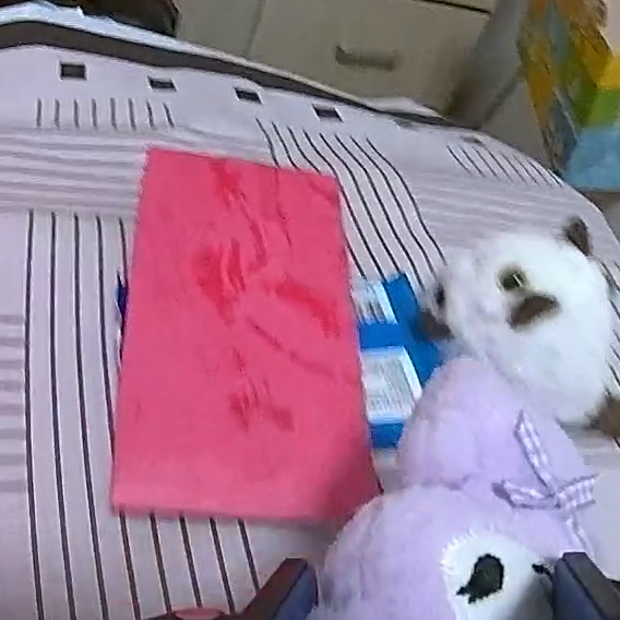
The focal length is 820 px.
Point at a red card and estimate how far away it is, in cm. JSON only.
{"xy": [240, 406], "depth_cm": 27.0}
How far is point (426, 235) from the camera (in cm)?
41.6
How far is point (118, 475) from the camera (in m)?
0.245
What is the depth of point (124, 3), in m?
0.747
